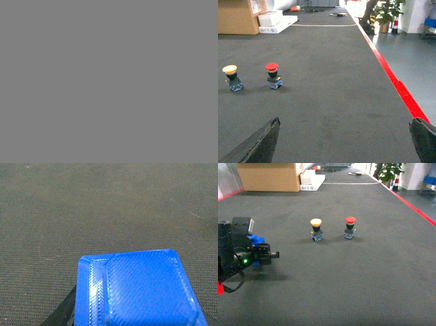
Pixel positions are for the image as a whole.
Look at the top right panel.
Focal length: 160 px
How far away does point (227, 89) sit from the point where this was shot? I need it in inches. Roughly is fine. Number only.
21

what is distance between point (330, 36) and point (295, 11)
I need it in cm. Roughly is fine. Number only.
143

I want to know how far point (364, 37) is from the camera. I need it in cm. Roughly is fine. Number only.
111

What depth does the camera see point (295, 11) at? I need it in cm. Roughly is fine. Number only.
231

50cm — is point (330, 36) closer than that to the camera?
No.

